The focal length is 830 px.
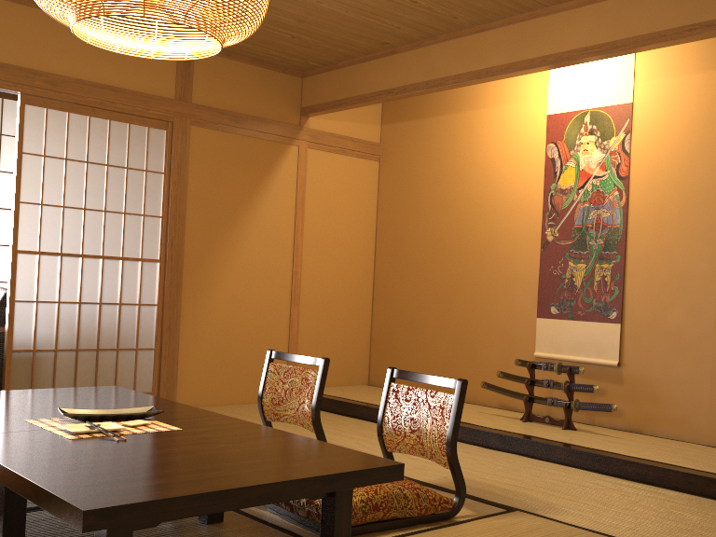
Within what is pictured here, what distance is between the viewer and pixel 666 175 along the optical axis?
16.1ft

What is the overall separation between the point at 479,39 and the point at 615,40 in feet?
3.14

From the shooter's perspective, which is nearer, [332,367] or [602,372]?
[602,372]

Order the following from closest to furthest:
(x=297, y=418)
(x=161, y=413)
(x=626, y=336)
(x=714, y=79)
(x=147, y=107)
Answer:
(x=161, y=413) < (x=297, y=418) < (x=714, y=79) < (x=626, y=336) < (x=147, y=107)

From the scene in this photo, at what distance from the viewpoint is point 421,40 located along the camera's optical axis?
211 inches

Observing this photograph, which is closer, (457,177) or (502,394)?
(502,394)

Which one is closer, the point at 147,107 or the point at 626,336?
the point at 626,336

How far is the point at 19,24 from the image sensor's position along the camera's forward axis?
4952 millimetres

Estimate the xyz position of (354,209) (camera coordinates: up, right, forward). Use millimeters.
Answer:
(476, -25, 6674)

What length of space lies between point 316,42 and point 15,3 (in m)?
1.83

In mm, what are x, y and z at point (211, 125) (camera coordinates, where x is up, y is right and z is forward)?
(994, -1019, 5797)

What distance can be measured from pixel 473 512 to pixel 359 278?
11.7ft

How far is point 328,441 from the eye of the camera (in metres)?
4.71

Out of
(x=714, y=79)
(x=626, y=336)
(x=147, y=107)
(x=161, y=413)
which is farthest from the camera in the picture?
(x=147, y=107)

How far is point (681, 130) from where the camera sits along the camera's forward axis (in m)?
4.84

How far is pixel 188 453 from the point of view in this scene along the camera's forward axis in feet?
8.20

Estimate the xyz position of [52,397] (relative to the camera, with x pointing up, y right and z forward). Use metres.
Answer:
(-0.54, -1.28, 3.51)

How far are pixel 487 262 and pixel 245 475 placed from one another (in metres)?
3.92

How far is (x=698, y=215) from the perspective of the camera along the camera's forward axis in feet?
15.5

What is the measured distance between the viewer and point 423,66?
5328 mm

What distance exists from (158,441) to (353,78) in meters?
3.76

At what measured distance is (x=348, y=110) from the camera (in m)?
6.61

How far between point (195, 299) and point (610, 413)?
2853 millimetres
